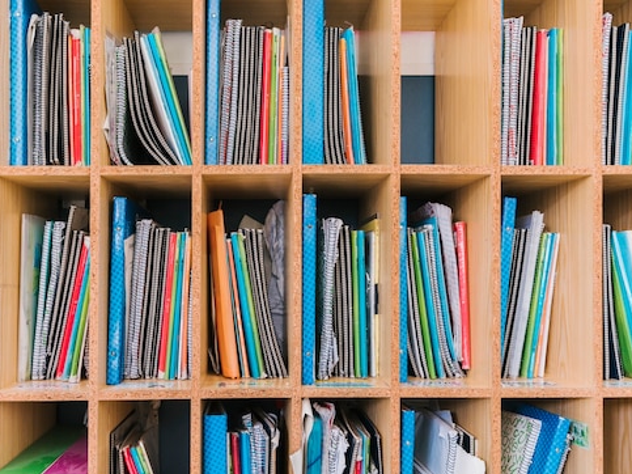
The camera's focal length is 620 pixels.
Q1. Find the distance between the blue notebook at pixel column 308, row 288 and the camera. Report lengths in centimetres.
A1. 103.9 centimetres.

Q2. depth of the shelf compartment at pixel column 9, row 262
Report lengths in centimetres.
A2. 105.1 centimetres.

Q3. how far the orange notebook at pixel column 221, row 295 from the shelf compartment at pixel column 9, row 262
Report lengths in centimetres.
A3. 36.0 centimetres.

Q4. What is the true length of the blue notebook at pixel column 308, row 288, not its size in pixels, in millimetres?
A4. 316 millimetres.

